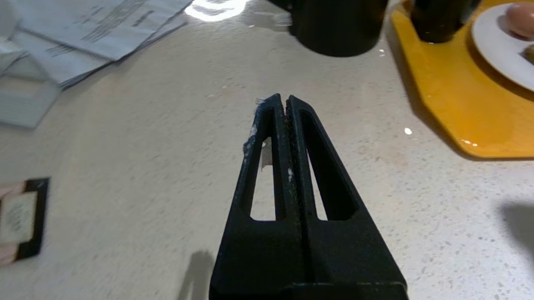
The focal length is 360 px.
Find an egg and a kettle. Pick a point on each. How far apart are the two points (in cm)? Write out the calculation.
Egg: at (528, 19), depth ≈ 49.6 cm
Kettle: at (336, 5), depth ≈ 45.9 cm
Offset in the image plane ≈ 27.9 cm
Depth offset = 49.6 - 45.9 = 3.7 cm
Distance = √(offset in the image plane² + depth offset²) = √(27.9² + 3.7²) = 28.1 cm
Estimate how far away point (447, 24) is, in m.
0.492
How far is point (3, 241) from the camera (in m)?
0.358
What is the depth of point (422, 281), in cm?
32.8
